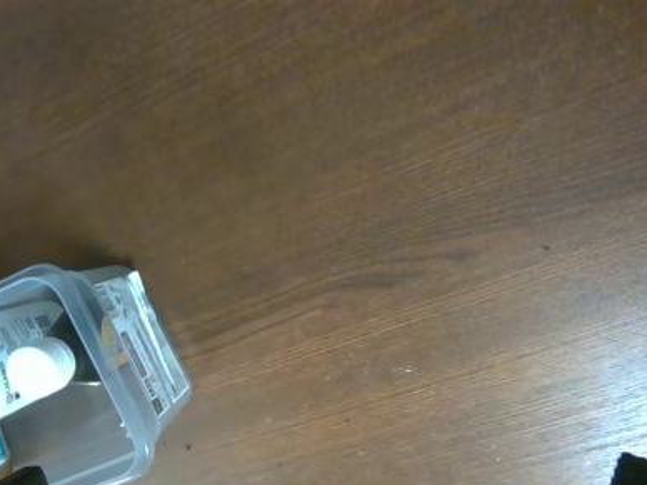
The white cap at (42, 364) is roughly 36 millimeters across.
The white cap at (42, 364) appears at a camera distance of 285 millimeters.
